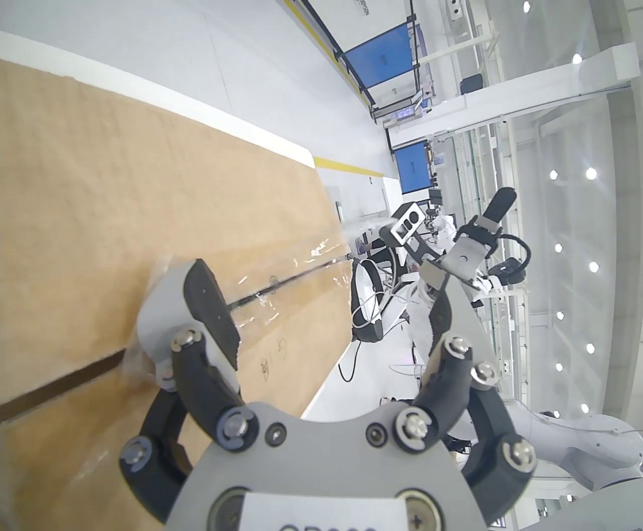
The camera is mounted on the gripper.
Is the separation between point (132,23) and the camera under 2 meters? Answer: Yes
Between point (580,181) and point (334,16), which is further from where the shot was taken? Answer: Point (580,181)
What is the true 3D distance from point (527,207) to point (484,168)? Round it. Answer: 1.8 meters
